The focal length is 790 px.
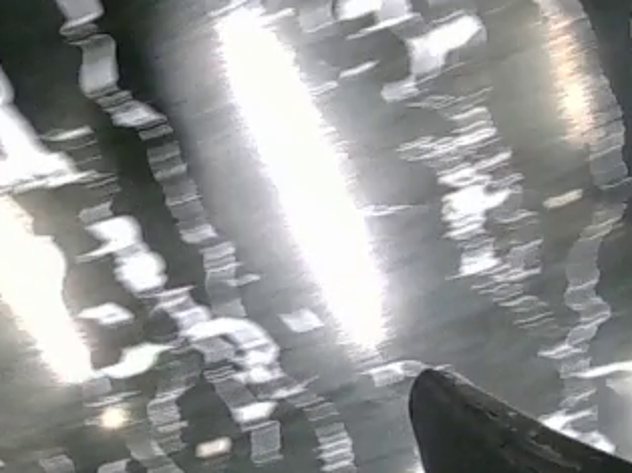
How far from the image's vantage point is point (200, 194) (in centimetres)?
25.6

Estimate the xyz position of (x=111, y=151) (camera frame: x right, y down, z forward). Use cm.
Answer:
(-6.5, -2.7, 24.3)

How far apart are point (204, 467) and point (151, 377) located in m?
0.045

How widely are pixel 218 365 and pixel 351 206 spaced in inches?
2.87

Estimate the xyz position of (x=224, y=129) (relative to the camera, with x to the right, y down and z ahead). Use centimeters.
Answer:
(-3.0, -3.4, 25.2)

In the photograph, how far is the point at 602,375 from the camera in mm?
326

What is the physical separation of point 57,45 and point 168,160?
49mm

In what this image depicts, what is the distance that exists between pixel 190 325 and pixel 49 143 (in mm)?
79

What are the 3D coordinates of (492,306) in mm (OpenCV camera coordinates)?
(64, 26, 301)

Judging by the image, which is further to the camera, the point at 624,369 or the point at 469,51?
the point at 624,369

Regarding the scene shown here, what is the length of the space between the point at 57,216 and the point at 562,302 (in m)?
0.188

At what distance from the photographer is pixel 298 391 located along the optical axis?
0.291 meters

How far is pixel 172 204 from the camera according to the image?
0.254 metres

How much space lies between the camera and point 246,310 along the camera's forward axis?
274 millimetres

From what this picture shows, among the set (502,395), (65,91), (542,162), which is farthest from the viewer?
(502,395)

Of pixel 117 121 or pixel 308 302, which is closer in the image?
pixel 117 121

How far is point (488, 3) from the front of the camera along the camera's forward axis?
263 mm

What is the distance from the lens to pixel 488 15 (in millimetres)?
264

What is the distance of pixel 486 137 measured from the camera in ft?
0.911

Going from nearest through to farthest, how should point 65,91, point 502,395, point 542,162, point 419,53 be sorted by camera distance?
point 65,91, point 419,53, point 542,162, point 502,395

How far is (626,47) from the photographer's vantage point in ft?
0.922
